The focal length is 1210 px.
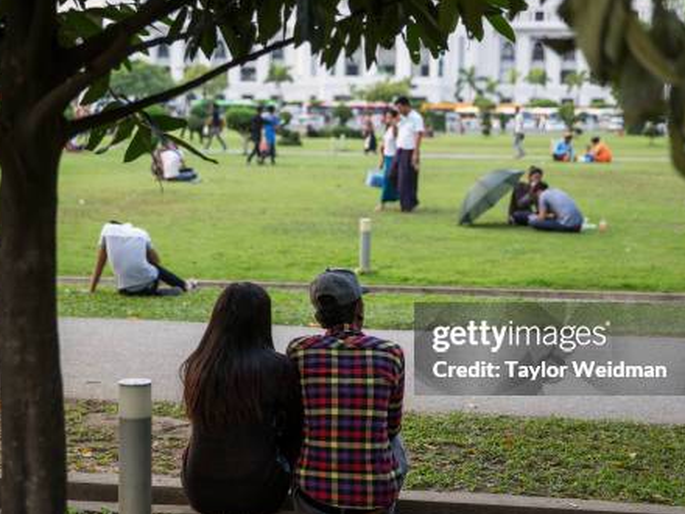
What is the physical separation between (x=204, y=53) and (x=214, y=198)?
18.5 meters

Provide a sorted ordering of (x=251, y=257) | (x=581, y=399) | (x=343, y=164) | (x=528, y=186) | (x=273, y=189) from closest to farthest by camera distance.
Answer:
(x=581, y=399)
(x=251, y=257)
(x=528, y=186)
(x=273, y=189)
(x=343, y=164)

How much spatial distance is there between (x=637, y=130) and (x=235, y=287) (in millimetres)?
2592

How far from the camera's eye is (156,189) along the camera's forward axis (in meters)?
24.1

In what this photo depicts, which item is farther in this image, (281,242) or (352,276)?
(281,242)

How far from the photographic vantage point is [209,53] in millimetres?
4038

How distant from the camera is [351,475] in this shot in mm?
4745

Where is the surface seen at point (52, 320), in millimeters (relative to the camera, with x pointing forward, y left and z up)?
(3514, 843, -183)

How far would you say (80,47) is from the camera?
3510 mm

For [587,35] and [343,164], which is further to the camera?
[343,164]

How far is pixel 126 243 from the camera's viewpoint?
450 inches

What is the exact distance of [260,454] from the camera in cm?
480

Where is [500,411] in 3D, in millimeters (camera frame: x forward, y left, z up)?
(7292, -947, -928)

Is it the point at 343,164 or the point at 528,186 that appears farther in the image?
the point at 343,164

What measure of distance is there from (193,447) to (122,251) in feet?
22.3

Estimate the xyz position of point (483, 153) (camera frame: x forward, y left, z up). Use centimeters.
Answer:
(4574, -531, 390)

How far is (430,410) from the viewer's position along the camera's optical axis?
7.31 m

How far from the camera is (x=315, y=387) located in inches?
186

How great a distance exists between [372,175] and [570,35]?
21.6 meters

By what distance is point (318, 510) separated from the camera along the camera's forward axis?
15.9ft

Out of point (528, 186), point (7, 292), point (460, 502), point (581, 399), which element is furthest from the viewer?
point (528, 186)

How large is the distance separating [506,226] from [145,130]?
540 inches

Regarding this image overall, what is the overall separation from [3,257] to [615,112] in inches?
72.4
